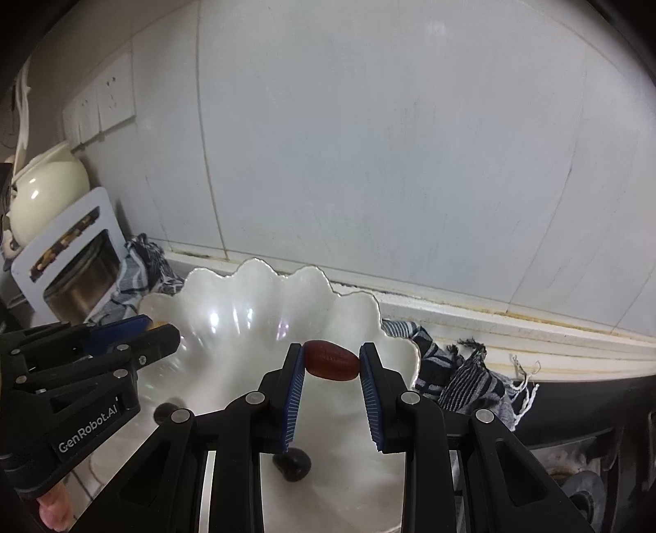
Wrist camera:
3D distance between the dark fruit at x=291, y=463 and the point at x=308, y=449: 28 millimeters.
3D distance between the red-brown oval fruit at x=331, y=361 and the point at x=518, y=232: 199 millimeters.
3D distance between the point at x=333, y=276 and the point at x=435, y=185: 142 millimeters.
3D distance between the point at x=527, y=167 and the point at x=322, y=474: 295 millimeters.
